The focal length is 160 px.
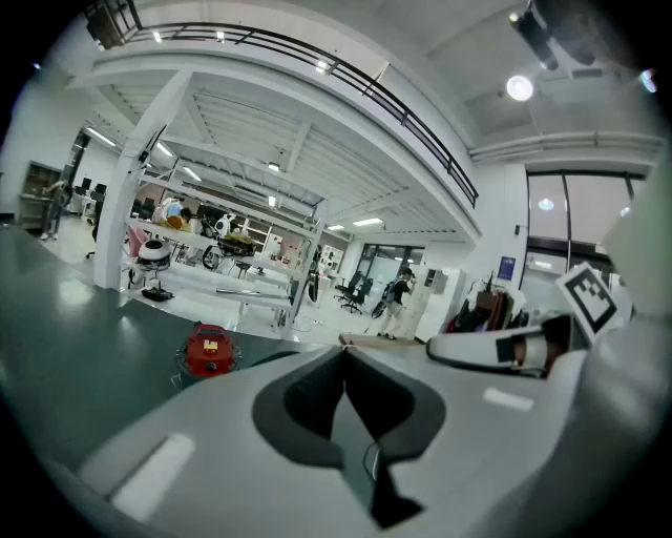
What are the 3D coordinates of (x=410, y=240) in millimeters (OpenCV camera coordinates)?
(2200, -940, 4740)

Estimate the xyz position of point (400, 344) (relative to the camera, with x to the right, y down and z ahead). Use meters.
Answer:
(1.111, 1.378, 2.677)

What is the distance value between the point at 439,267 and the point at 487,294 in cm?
157.7

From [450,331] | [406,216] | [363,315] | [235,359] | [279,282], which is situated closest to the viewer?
[235,359]

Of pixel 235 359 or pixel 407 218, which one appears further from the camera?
pixel 407 218

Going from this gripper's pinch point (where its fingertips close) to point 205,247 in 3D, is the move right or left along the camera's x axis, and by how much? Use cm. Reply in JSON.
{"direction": "left", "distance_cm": 119.2}

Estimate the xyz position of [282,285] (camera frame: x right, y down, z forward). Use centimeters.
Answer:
(-79.6, 21.6, 211.8)

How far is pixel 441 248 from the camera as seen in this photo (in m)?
3.741

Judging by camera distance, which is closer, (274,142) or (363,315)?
(274,142)

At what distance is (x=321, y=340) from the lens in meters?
2.362

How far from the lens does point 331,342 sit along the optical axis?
241.9 centimetres

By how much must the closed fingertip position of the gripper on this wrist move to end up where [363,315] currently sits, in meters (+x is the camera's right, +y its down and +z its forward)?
(0.686, 1.316, 4.469)

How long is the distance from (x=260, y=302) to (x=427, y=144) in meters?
3.445

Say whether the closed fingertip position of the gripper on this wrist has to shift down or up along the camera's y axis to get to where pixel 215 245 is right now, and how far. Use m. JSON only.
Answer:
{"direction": "up", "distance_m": 0.273}

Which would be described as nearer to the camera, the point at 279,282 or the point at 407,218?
the point at 279,282

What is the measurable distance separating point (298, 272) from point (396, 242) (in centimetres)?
448.3

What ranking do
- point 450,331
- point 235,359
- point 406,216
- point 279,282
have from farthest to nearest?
point 406,216 > point 450,331 > point 279,282 > point 235,359

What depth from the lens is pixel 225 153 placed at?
1.045 metres

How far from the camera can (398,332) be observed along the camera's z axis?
3.608m

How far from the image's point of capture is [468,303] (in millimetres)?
2429

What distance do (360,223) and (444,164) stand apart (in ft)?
8.358

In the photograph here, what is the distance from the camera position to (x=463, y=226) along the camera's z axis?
253.9 centimetres

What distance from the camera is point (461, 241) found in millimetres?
3278

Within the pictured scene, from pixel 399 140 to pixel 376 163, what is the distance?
63.4 cm

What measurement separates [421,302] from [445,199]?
225.6 centimetres

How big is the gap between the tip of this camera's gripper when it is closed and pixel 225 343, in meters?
0.836

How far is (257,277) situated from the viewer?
1972mm
